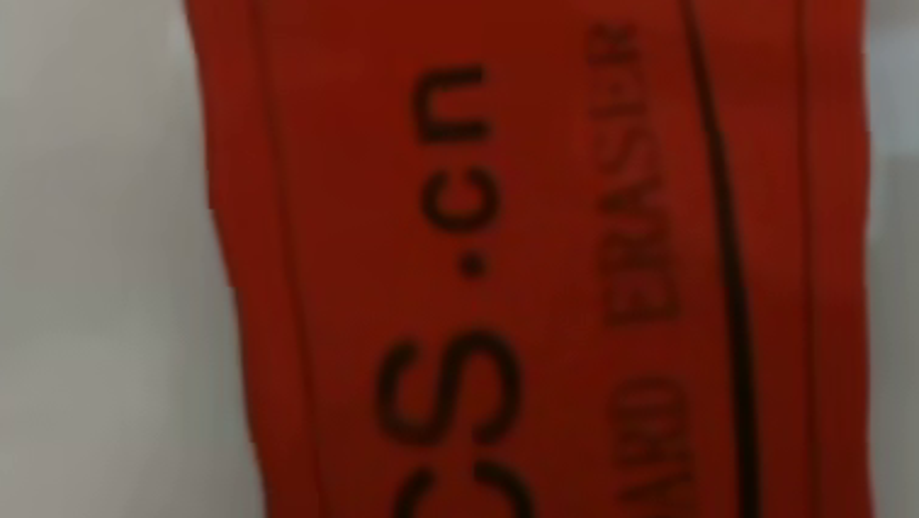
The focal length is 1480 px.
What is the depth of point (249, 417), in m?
0.123
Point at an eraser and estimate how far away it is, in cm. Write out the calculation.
Pixel: (528, 348)
Endpoints: (241, 348), (865, 336)
Size in the image = sqrt((865 - 241)**2 + (348 - 336)**2) = 624 px
True size ~ 5.2 cm
Depth = focal length * true size / size in the image = 1480 * 5.2 / 624 = 12.3 cm
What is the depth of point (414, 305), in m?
0.121
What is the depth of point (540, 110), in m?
0.118
